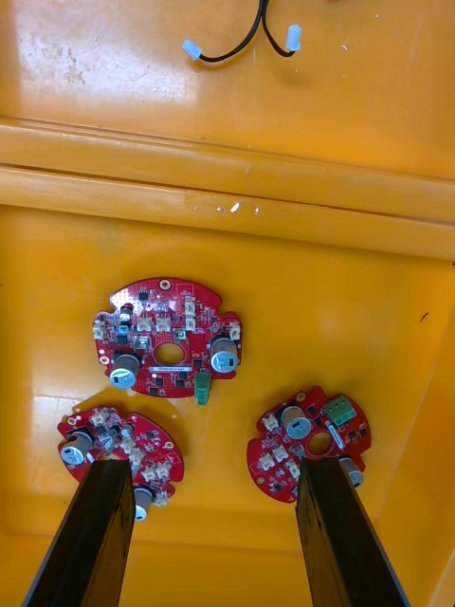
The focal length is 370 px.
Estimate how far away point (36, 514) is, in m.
0.294
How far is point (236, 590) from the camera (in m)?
0.285
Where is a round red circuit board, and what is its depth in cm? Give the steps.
Position in the image: (154, 460)
Edges: (60, 433), (183, 470)
Span in the image = sqrt((183 - 60)**2 + (470 - 433)**2) = 128 px
True span ~ 9.0 cm
Depth = focal length * true span / span in the image = 370 * 9.0 / 128 = 26.0 cm
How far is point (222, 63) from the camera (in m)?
0.192
